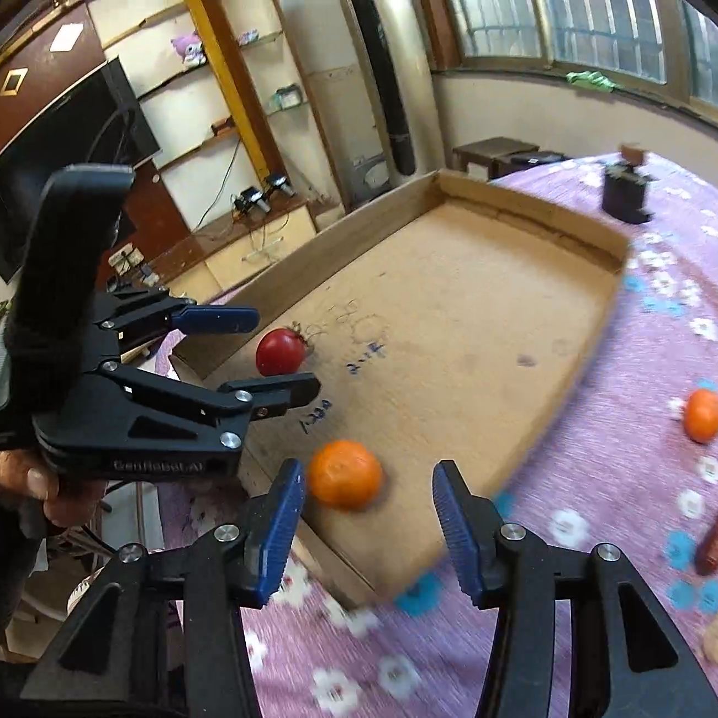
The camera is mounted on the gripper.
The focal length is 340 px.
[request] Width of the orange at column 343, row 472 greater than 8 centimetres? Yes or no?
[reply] No.
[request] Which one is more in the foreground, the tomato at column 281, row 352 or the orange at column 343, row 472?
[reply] orange
